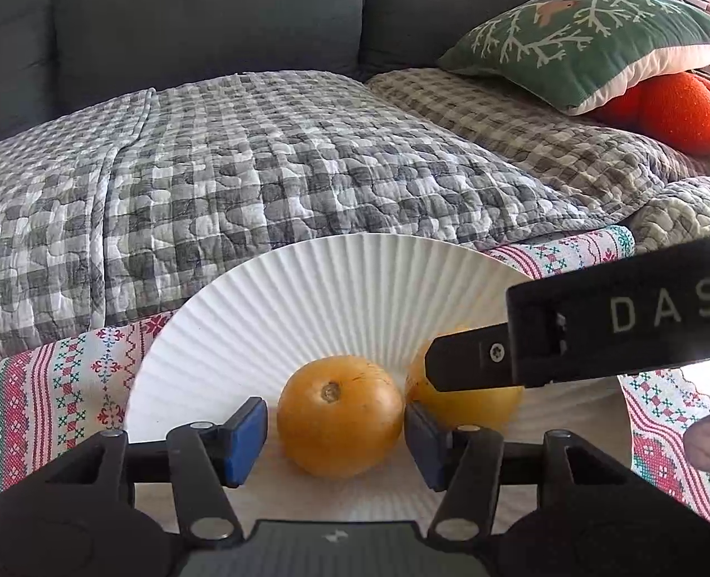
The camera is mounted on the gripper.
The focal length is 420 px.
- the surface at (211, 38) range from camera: 56.6cm
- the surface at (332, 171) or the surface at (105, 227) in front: the surface at (105, 227)
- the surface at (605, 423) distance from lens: 14.6cm
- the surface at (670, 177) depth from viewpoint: 34.5cm
